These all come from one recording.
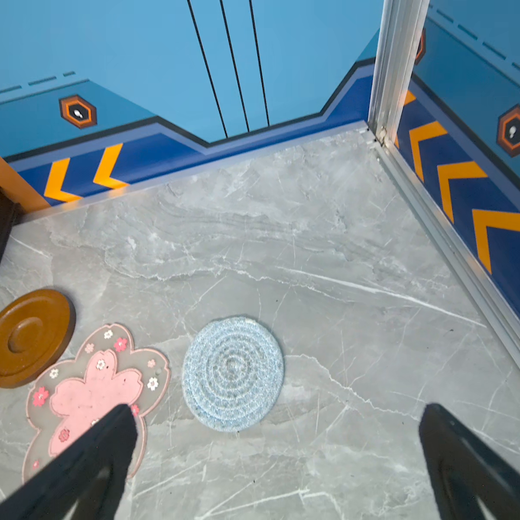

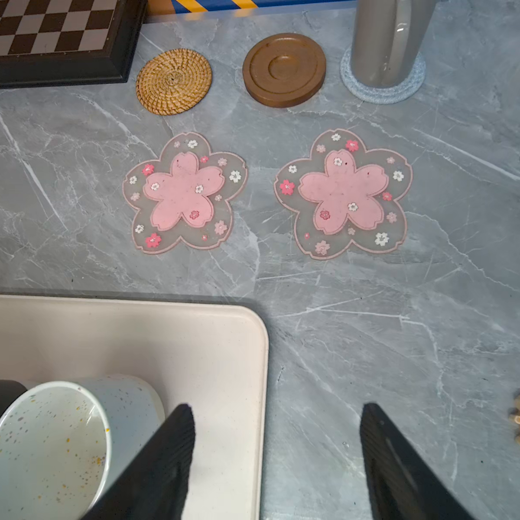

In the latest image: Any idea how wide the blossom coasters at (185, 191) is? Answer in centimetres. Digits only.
14.4
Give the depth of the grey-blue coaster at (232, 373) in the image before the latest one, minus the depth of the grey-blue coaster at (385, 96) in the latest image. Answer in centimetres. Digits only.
-5.9
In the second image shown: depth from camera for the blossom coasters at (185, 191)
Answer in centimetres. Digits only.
35.1
